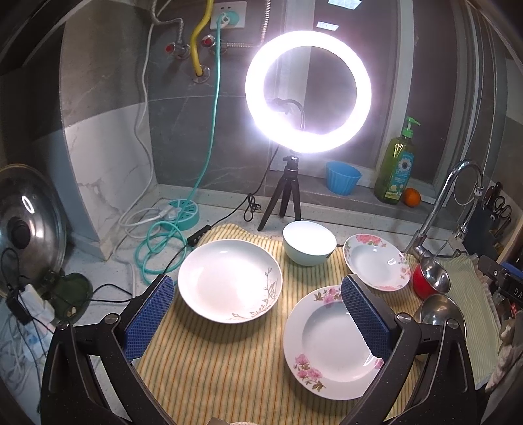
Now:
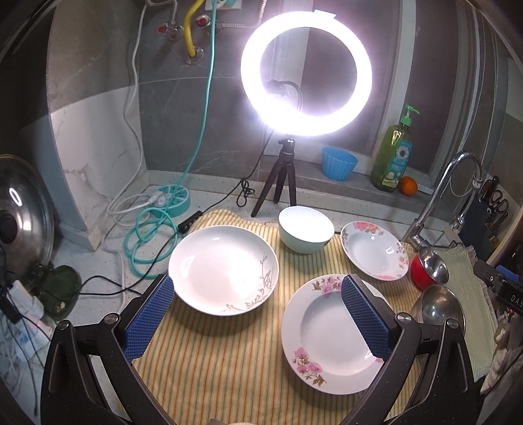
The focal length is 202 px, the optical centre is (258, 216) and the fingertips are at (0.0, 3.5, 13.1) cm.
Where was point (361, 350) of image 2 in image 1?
[361, 358]
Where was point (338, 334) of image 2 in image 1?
[339, 342]
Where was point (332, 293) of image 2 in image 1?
[334, 304]
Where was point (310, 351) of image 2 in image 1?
[311, 358]
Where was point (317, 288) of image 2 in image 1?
[319, 299]
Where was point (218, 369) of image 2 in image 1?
[222, 373]
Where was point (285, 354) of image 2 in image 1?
[286, 360]
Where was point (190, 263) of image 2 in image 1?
[198, 274]
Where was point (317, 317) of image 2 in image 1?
[319, 326]
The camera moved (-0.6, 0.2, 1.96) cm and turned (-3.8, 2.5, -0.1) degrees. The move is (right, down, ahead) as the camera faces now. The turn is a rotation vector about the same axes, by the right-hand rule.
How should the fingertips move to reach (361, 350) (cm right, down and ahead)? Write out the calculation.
Same point in image 1: (361, 358)
Lens distortion: too large to triangulate
Estimated depth ≈ 22.0 cm
Right of the camera ≈ 15.2 cm
Down from the camera ≈ 19.9 cm
From the fingertips = (right, down, depth) - fingertips = (15.2, 19.9, 22.0) - (0.0, 3.5, 13.1) = (15.2, 16.4, 8.9) cm
Between the fingers? no
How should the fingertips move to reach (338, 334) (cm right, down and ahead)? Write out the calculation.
Same point in image 1: (339, 342)
Lens distortion: too large to triangulate
Estimated depth ≈ 24.6 cm
Right of the camera ≈ 11.9 cm
Down from the camera ≈ 17.7 cm
From the fingertips = (right, down, depth) - fingertips = (11.9, 17.7, 24.6) - (0.0, 3.5, 13.1) = (11.9, 14.2, 11.5) cm
Between the fingers? no
